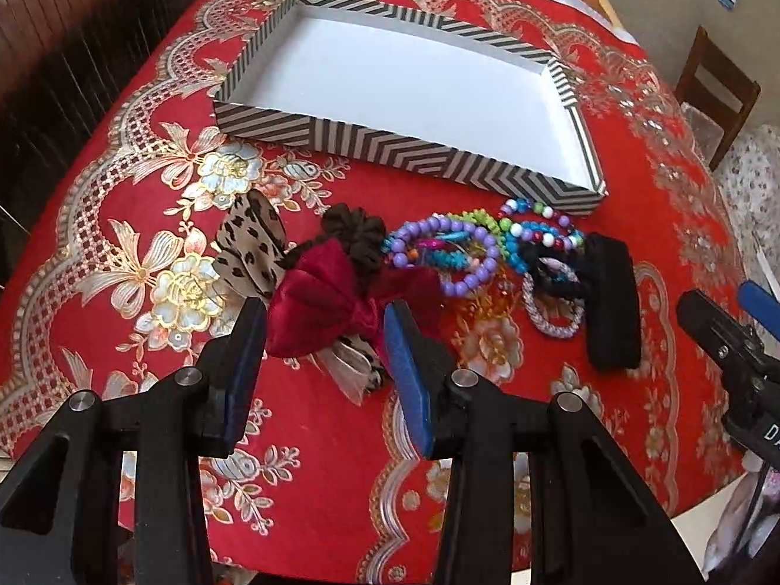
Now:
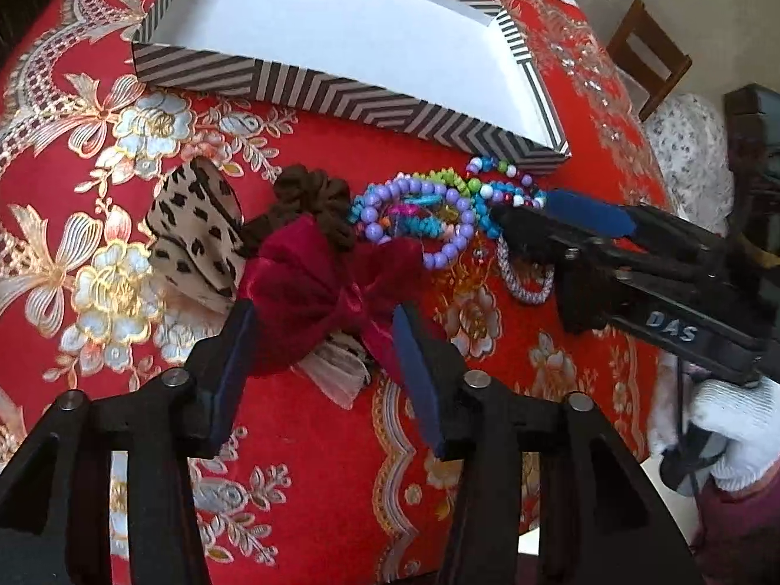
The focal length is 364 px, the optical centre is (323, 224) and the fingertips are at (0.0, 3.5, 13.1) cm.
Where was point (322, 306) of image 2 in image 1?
[338, 314]
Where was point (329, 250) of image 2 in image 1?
[351, 269]
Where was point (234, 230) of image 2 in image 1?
[276, 247]
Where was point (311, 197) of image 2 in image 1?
[351, 231]
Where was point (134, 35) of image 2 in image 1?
[216, 94]
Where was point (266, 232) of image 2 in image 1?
[304, 252]
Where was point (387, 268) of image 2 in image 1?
[405, 289]
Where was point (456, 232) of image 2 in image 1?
[480, 266]
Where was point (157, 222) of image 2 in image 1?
[222, 239]
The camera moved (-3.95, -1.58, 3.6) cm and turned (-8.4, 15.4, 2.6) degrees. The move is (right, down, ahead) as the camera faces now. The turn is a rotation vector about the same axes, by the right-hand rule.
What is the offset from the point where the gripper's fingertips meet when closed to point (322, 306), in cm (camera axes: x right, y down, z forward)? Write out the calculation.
In image 1: (338, 314)
Lens distortion: small
Corrected for the turn = (338, 314) rotated by (8.4, -15.4, -2.6) degrees = (242, 262)
Shift in x = 242 - 322 = -80 px
Pixels from centre = 242 - 323 = -81 px
Depth = (focal length · move right - pixels from centre · move ahead) / shift = (364 · (-3.95) - (-81) · 3.6) / (-80) = (-1437.8 - (-291.6)) / (-80) = -1146.2 / (-80) = 14.3 cm
Right of the camera = (x - centre x) · depth / focal length = (322 - 323) · 14.3 / 364 = 0.0 cm
Down from the camera = (y - centre y) · depth / focal length = (306 - 224) · 14.3 / 364 = 3.2 cm
Offset = (right, down, depth) - fingertips = (0.0, 3.2, 14.3) - (0.0, 3.5, 13.1) = (0.0, -0.3, 1.2) cm
Between the fingers? maybe
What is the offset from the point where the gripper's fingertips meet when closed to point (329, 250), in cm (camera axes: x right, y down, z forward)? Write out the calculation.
In image 1: (351, 269)
Lens distortion: small
Corrected for the turn = (351, 269) rotated by (8.4, -15.4, -2.6) degrees = (253, 216)
Shift in x = 253 - 329 = -76 px
Pixels from centre = 253 - 323 = -70 px
Depth = (focal length · move right - pixels from centre · move ahead) / shift = (364 · (-3.95) - (-70) · 3.6) / (-76) = (-1437.8 - (-252)) / (-76) = -1185.8 / (-76) = 15.6 cm
Right of the camera = (x - centre x) · depth / focal length = (329 - 323) · 15.6 / 364 = 0.3 cm
Down from the camera = (y - centre y) · depth / focal length = (250 - 224) · 15.6 / 364 = 1.1 cm
Offset = (right, down, depth) - fingertips = (0.3, 1.1, 15.6) - (0.0, 3.5, 13.1) = (0.3, -2.4, 2.5) cm
Between the fingers? no
